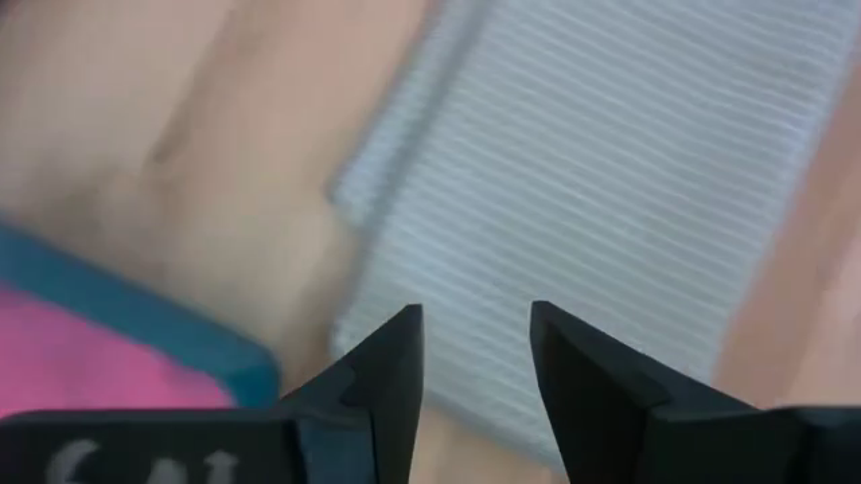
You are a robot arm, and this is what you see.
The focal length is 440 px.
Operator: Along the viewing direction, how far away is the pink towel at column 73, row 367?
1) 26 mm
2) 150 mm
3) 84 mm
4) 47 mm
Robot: 2) 150 mm
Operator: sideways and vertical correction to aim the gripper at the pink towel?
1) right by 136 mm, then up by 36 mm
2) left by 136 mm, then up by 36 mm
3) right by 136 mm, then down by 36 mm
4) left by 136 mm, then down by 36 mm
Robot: 4) left by 136 mm, then down by 36 mm
